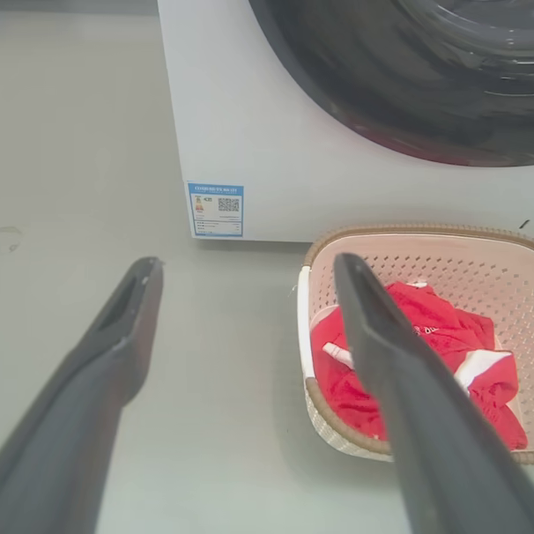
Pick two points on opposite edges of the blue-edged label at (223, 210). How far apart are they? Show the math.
Physical size ≈ 6.7 cm
Edge pixels: (191, 209), (242, 211)
Size in the image = √((242 - 191)² + (211 - 209)²) = 51 px
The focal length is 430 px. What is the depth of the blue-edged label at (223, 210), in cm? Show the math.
Distance from the camera = focal length · physical size / size in the image = 430 · 6.7 / 51 = 56.5 cm
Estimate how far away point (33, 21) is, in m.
1.062
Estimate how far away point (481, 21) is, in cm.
35.7
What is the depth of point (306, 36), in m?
0.332
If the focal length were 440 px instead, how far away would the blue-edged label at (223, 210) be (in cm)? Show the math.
Distance from the camera = focal length · physical size / size in the image = 440 · 6.7 / 51 = 57.8 cm
